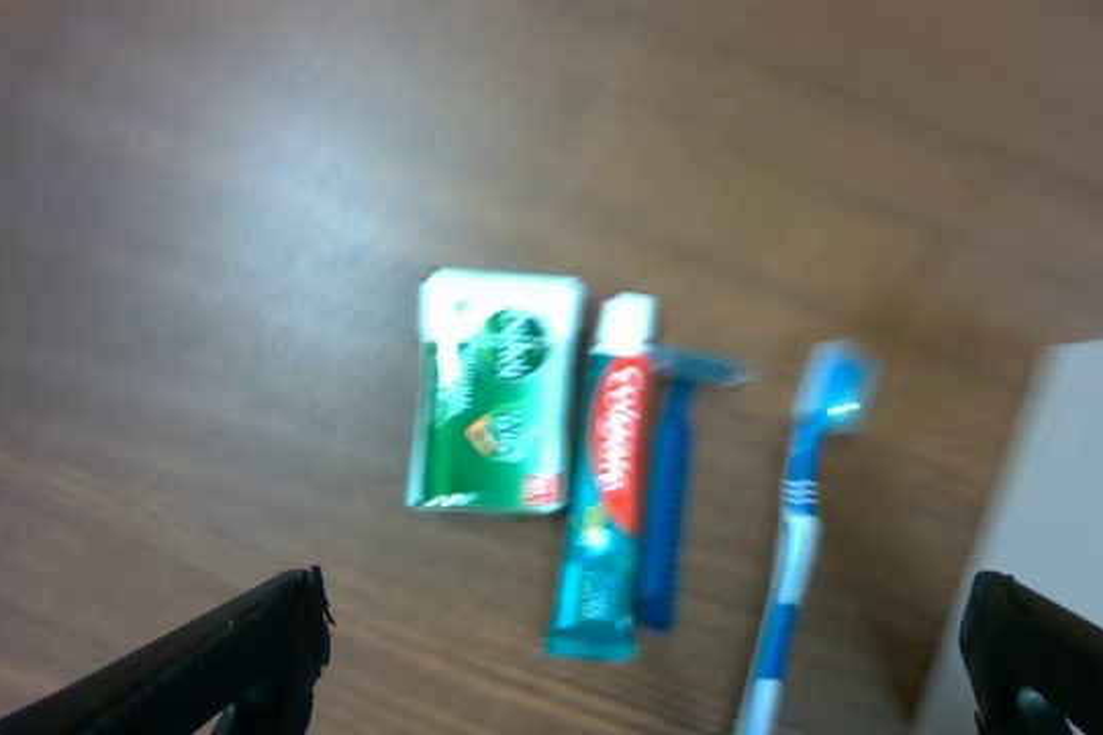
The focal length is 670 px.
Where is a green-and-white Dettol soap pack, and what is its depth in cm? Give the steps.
Pixel: (499, 317)
Endpoints: (487, 512), (503, 273)
Span in the image = sqrt((503 - 487)**2 + (512 - 273)**2) = 240 px
Actual span ~ 8.9 cm
Depth = focal length * actual span / span in the image = 670 * 8.9 / 240 = 24.8 cm
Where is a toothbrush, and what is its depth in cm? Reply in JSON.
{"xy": [836, 390], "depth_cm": 28.1}
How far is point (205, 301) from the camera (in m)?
0.26
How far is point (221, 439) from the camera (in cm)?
25.8
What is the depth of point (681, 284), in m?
0.29
